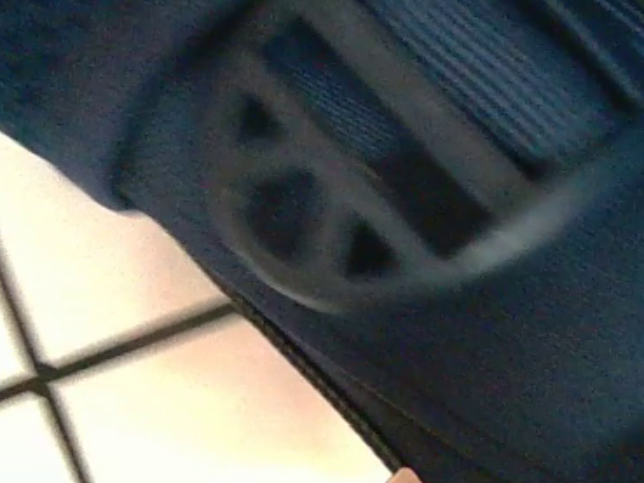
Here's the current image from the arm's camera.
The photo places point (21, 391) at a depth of 5.2in.
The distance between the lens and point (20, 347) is 5.1in.
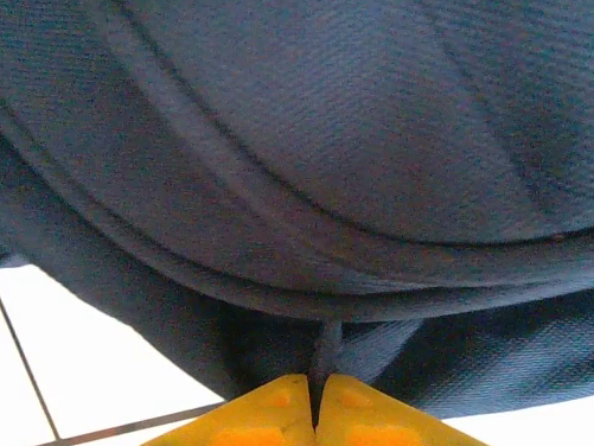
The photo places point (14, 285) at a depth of 6.6in.
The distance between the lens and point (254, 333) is 4.9in.
